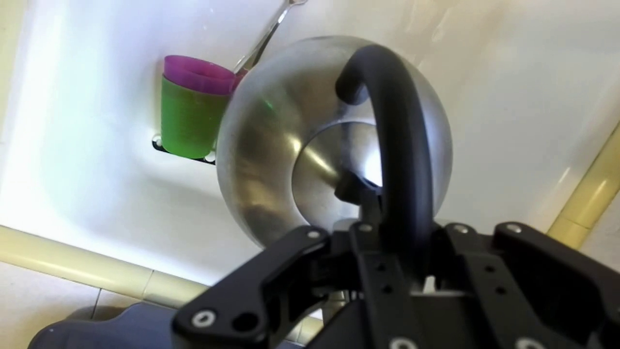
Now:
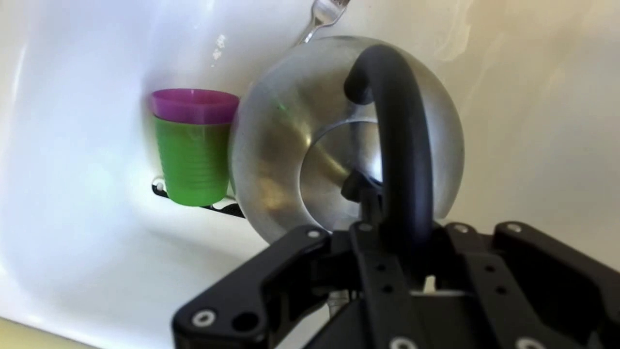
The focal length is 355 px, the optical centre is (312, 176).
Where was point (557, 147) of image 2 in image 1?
[489, 110]
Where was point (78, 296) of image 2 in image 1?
[102, 224]
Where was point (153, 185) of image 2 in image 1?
[153, 141]
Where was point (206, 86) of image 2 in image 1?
[201, 55]
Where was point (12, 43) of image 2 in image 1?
[53, 18]
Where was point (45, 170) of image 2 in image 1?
[72, 122]
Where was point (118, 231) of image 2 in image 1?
[127, 178]
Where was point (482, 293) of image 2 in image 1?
on the gripper
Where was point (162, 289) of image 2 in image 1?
[167, 222]
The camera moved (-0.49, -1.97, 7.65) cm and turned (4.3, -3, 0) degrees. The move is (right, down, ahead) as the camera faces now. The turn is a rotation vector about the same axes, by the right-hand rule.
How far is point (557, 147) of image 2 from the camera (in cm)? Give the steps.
Same point in image 1: (489, 110)
Lens distortion: small
Without the rotation = (489, 110) rotated by (-4.3, 3, 0) degrees = (511, 136)
Parallax in x = 511 - 557 = -46 px
Pixels from centre = 511 - 312 = 199 px
Depth = (focal length · move right - pixels from centre · move ahead) / parallax = (355 · (-0.49) - 199 · 7.65) / (-46) = (-173.95 - 1522.35) / (-46) = -1696.3 / (-46) = 36.9 cm
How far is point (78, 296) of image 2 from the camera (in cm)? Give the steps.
Same point in image 1: (102, 224)
Lens distortion: small
Without the rotation = (102, 224) rotated by (-4.3, 3, 0) degrees = (124, 250)
Parallax in x = 124 - 78 = 46 px
Pixels from centre = 124 - 312 = -188 px
Depth = (focal length · move right - pixels from centre · move ahead) / parallax = (355 · (-0.49) - (-188) · 7.65) / 46 = (-173.95 - (-1438.2)) / 46 = 1264.25 / 46 = 27.5 cm
